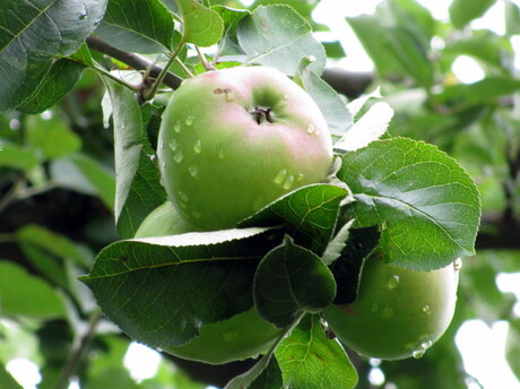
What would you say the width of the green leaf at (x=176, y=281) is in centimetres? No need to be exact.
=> 4
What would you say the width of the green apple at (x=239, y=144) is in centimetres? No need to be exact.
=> 7
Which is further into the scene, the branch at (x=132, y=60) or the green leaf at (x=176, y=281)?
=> branch
